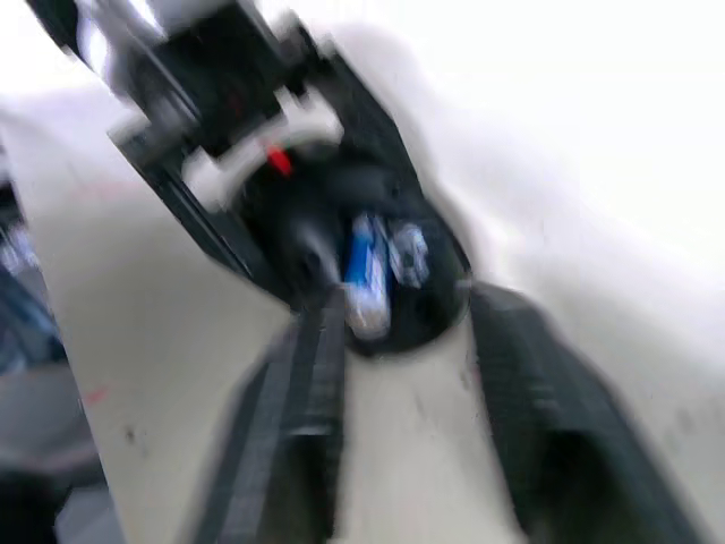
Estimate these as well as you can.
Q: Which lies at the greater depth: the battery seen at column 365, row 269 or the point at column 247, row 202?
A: point at column 247, row 202
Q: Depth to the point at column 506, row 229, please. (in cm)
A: 17.1
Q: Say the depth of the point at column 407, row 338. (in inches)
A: 5.7
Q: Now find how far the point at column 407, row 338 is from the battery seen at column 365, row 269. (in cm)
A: 2.7
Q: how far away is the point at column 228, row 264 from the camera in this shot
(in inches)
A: 6.3
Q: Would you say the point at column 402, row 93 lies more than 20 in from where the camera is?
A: no
